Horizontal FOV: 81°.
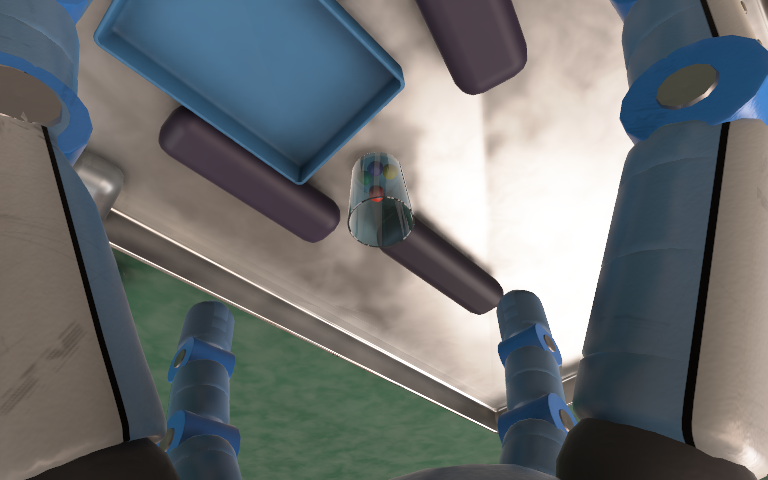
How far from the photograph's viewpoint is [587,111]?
48.2cm

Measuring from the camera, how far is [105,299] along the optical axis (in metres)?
0.05

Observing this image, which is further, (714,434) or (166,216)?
(166,216)

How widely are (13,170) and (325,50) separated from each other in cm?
40.6

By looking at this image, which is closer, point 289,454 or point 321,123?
point 321,123

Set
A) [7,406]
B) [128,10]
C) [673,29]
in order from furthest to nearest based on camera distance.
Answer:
[128,10] > [673,29] > [7,406]

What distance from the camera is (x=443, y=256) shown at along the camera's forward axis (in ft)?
1.84

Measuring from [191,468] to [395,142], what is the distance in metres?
0.42

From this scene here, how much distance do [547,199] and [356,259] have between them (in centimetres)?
25.9

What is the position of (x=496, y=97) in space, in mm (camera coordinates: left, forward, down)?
(-116, 465, -148)

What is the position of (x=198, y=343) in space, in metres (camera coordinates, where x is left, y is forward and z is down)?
(0.063, 0.153, 0.035)

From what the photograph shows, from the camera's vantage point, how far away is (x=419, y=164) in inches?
20.31

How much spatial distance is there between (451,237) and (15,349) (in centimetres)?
56.7

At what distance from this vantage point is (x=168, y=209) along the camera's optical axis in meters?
0.54

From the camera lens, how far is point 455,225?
0.58m

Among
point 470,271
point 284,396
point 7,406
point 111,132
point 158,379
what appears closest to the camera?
point 7,406

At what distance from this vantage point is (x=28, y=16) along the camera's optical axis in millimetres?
66

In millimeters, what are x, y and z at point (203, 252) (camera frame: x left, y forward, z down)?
(237, 590, 16)

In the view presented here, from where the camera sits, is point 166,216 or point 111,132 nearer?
point 111,132

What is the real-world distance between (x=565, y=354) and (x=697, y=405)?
2.755 feet

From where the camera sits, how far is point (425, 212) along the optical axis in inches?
22.22

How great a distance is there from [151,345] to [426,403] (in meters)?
0.53

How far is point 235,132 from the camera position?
448mm
